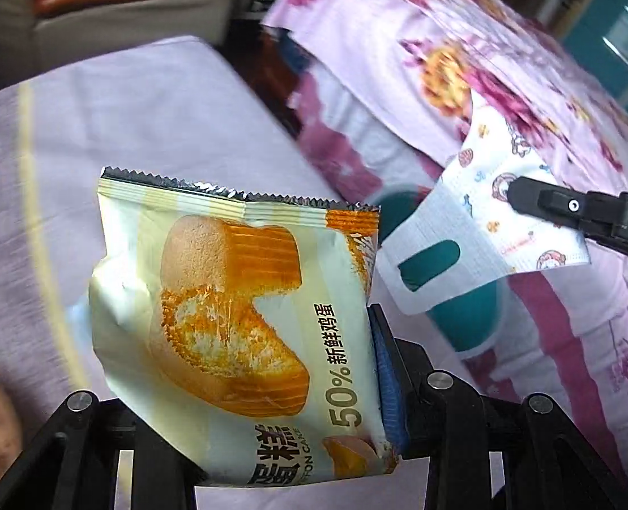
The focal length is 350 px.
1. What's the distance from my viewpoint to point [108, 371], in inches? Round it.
3in
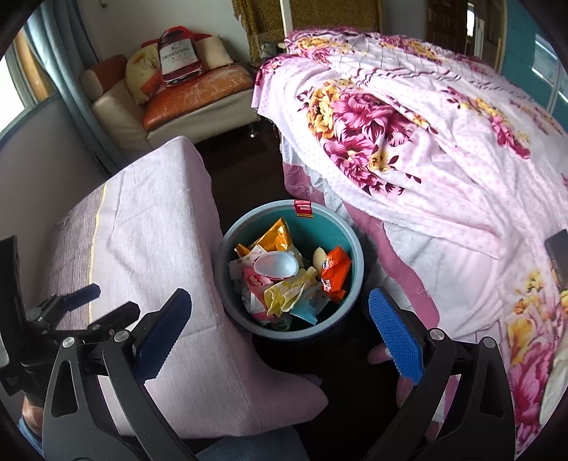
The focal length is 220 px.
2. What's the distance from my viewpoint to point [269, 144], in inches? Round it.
49in
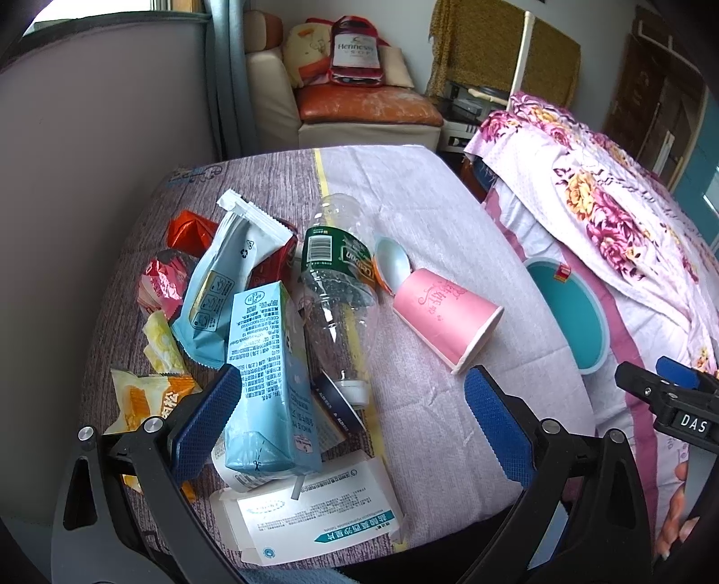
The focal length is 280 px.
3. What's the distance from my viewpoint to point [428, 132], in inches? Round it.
42in
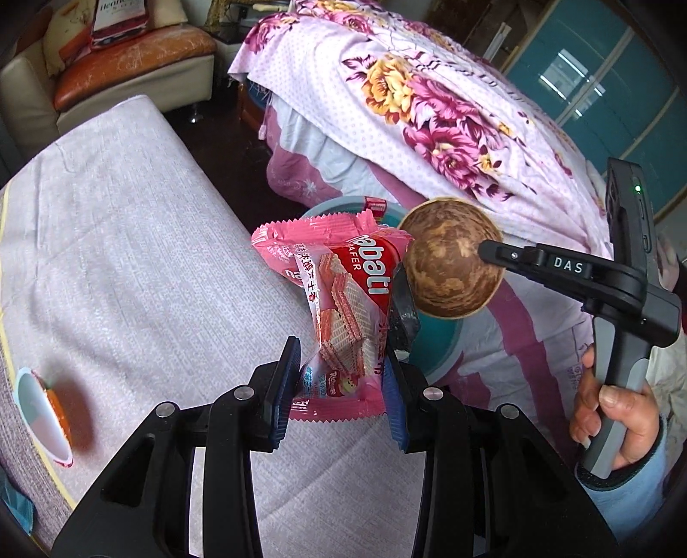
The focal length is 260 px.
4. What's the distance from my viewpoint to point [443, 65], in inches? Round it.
13in
